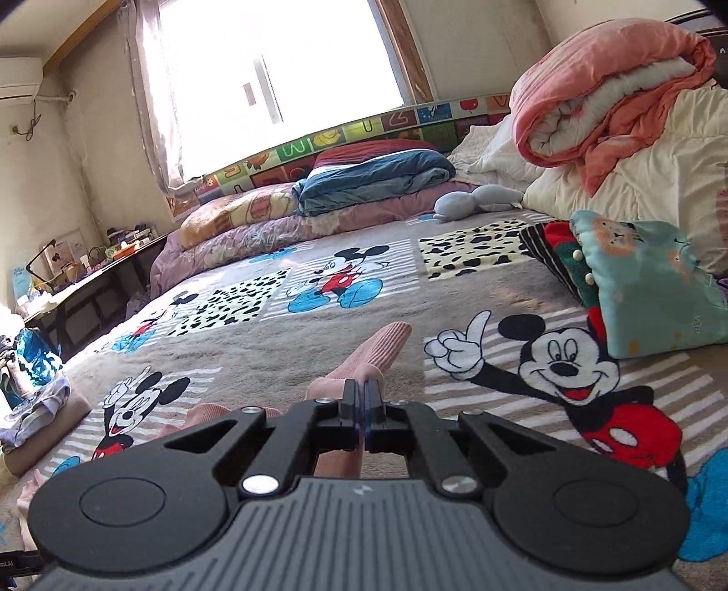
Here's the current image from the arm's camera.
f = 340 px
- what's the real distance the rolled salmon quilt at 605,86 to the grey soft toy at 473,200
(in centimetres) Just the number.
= 49.5
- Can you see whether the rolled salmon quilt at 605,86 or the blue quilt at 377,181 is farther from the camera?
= blue quilt
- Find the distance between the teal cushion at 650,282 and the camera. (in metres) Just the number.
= 0.247
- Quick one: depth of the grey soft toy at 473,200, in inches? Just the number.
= 34.2
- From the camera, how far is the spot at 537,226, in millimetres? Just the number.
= 419
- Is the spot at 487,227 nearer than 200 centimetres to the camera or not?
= yes
